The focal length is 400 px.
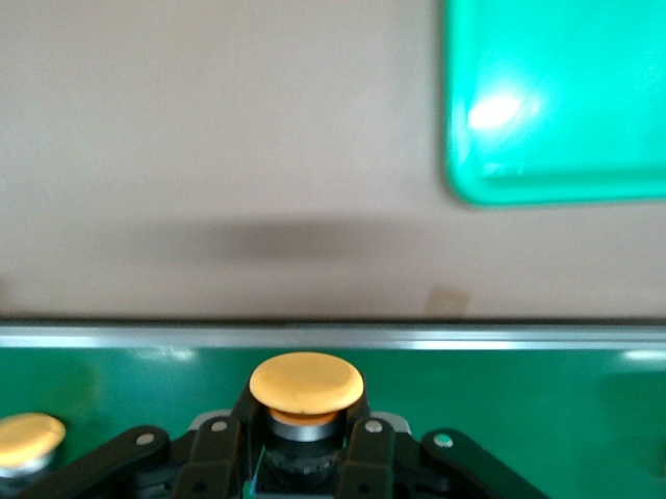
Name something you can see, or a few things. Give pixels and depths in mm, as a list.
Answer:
- orange-capped button (307, 388): 122 mm

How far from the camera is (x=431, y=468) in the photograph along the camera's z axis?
103 millimetres

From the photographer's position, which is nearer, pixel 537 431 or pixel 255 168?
pixel 537 431

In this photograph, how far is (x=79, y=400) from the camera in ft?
0.81

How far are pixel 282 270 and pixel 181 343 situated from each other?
0.286ft

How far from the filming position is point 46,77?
0.907ft

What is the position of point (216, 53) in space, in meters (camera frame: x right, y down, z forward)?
(-0.079, -0.132, 0.267)

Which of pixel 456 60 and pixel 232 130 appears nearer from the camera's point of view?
pixel 456 60

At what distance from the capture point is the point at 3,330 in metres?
0.25

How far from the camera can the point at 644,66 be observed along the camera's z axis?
25.5 centimetres

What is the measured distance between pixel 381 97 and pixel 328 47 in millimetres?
47

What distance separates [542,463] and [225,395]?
0.628ft

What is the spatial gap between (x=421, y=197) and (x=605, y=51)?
0.479 ft

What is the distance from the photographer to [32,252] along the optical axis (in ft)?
0.99

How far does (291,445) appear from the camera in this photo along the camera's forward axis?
0.12 m

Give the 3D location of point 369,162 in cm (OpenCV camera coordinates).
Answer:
(2.3, -6.1, 27.5)

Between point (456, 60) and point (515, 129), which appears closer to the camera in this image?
point (456, 60)

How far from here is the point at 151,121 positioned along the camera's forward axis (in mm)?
278
